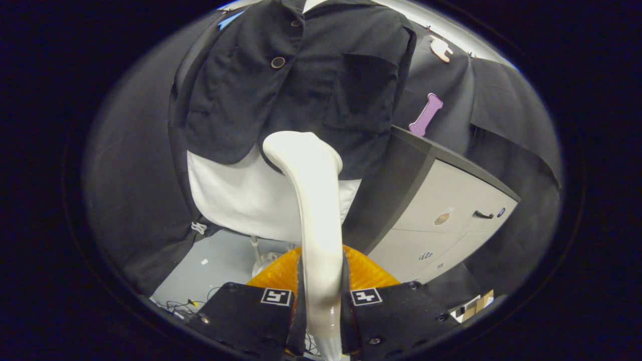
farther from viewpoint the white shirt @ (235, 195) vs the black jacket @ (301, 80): the white shirt
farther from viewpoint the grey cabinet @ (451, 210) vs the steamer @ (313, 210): the grey cabinet
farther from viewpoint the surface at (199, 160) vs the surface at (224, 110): the surface at (199, 160)
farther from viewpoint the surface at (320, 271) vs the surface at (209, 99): the surface at (209, 99)
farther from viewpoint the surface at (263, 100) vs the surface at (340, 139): the surface at (340, 139)
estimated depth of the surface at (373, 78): 18 cm
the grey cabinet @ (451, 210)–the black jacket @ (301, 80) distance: 33 cm
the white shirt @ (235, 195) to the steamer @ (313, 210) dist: 20 cm
